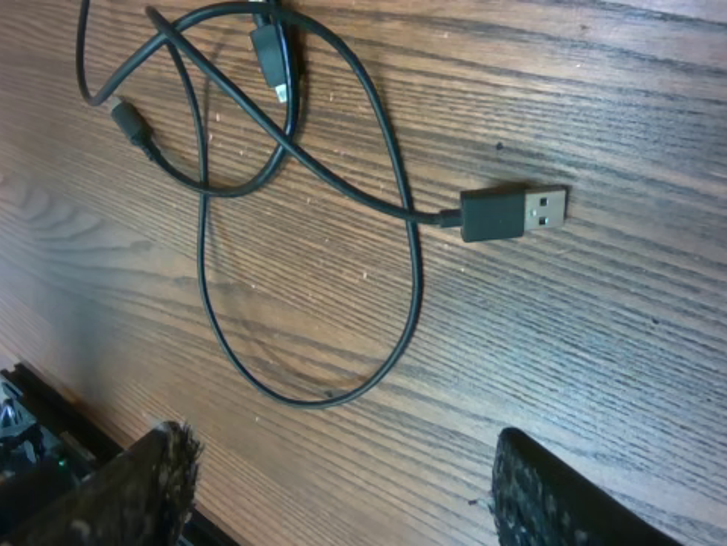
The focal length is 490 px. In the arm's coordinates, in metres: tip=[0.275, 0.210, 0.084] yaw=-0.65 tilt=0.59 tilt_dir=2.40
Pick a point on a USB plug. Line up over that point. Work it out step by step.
USB plug: at (514, 213)
Spot straight below the gripper: (504, 289)
Offset right in the picture ≈ 0.003 m
Offset up in the picture ≈ 0.029 m
Picture right, in the arm's axes = (cos(yaw), sin(yaw)) = (cos(-0.65), sin(-0.65)) = (0.796, -0.605)
Picture up, in the arm's axes = (-sin(yaw), cos(yaw)) = (0.605, 0.796)
Move = offset right · picture right + offset up · picture up = 0.003 · (0.796, -0.605) + 0.029 · (0.605, 0.796) = (0.020, 0.021) m
Target = tip + move = (0.275, 0.210) + (0.020, 0.021) = (0.295, 0.231) m
Length of the move = √(0.020² + 0.021²) = 0.029 m
Already lined up (within 0.02 m)? 0.029 ≥ 0.02, so no
